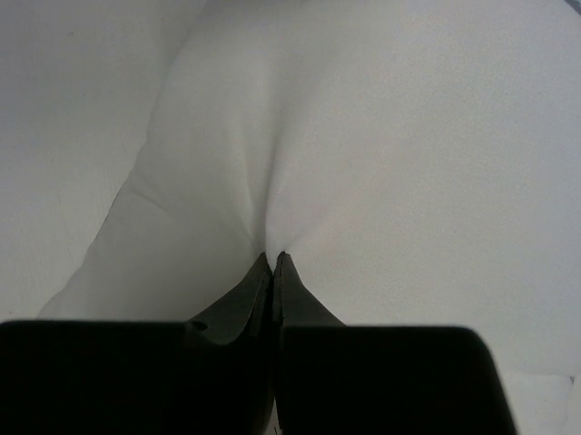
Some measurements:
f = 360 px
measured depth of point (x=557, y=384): 29.6 cm
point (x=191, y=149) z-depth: 26.4 cm
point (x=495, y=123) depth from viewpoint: 27.8 cm
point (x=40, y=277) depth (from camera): 28.9 cm
